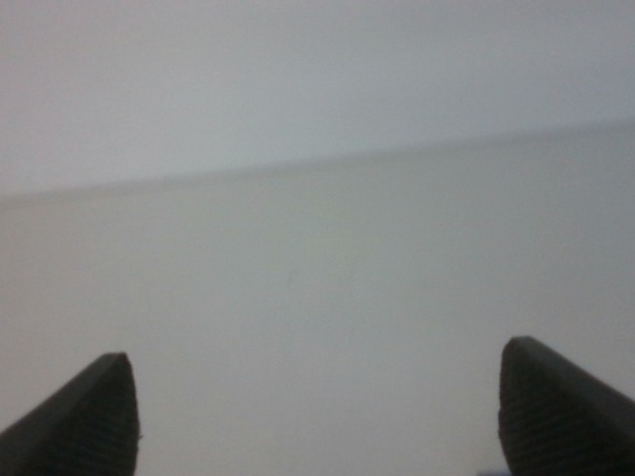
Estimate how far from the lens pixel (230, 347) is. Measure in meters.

about 0.491 meters

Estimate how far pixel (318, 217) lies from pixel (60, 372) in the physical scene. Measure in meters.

about 0.256 meters

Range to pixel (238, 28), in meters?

about 0.455 meters

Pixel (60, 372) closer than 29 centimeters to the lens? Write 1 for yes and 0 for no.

0

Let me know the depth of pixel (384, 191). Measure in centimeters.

about 55.9 centimeters

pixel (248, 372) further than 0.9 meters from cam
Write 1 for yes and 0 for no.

0

